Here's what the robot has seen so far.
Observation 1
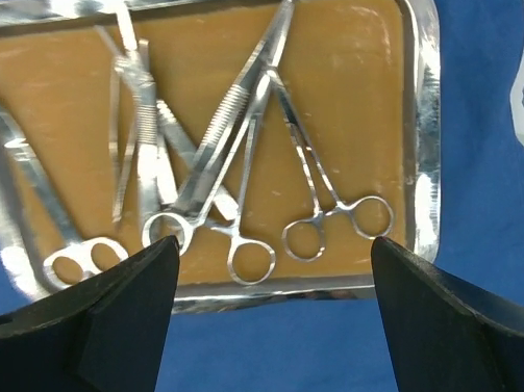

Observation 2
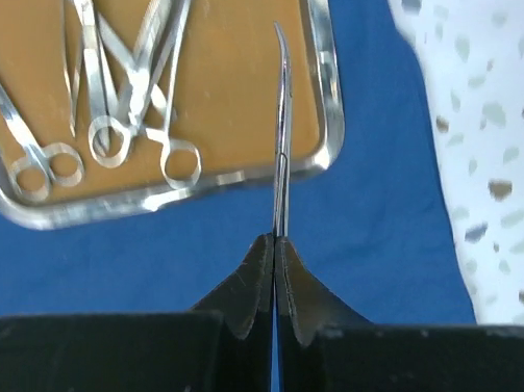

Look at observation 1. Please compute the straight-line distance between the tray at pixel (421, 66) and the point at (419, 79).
Roughly 0.7 cm.

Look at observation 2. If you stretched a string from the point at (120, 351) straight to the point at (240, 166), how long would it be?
I'd say 26.5 cm.

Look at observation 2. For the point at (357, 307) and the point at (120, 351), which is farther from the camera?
The farther one is the point at (357, 307).

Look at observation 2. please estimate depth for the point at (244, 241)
Roughly 31.2 cm.

